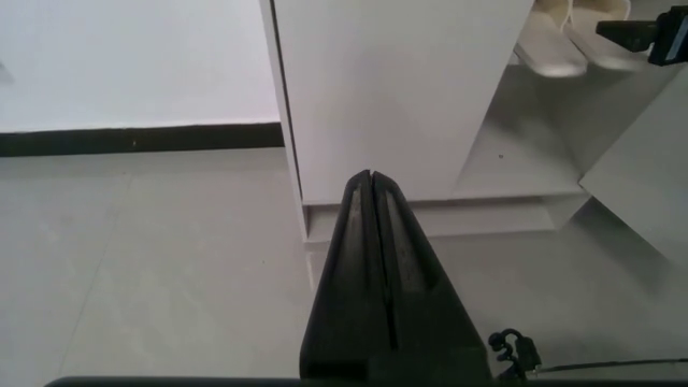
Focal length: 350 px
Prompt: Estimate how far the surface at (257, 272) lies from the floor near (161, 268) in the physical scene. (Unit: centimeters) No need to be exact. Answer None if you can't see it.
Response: It comes to 14 centimeters.

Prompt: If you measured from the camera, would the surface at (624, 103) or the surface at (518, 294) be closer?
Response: The surface at (624, 103) is closest.

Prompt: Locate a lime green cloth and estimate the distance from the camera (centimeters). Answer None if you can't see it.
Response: None

